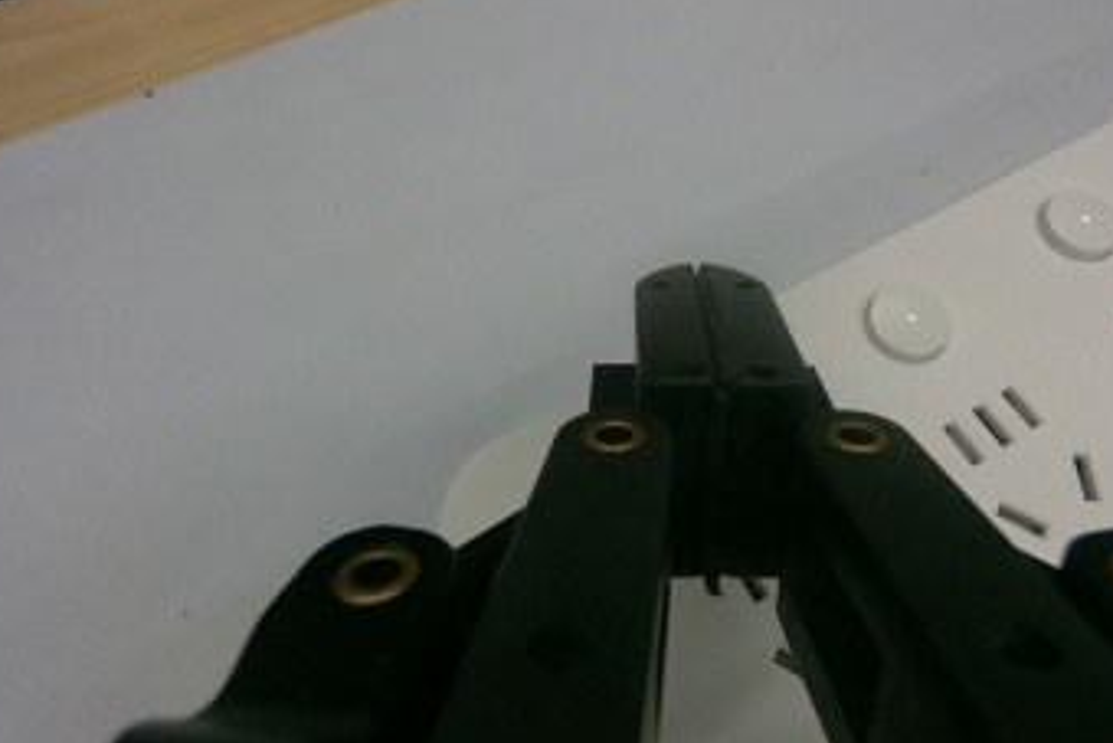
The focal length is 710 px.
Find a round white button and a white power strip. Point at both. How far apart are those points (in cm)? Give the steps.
Round white button: pixel (908, 315), depth ≈ 12.9 cm
White power strip: pixel (1085, 328), depth ≈ 12.7 cm
Gap in the image plane ≈ 3.2 cm
Depth gap = 12.9 - 12.7 = 0.2 cm
Distance = √(gap in the image plane² + depth gap²) = √(3.2² + 0.2²) = 3.2 cm
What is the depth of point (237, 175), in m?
0.188
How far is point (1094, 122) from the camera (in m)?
0.191
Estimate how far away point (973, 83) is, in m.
0.198
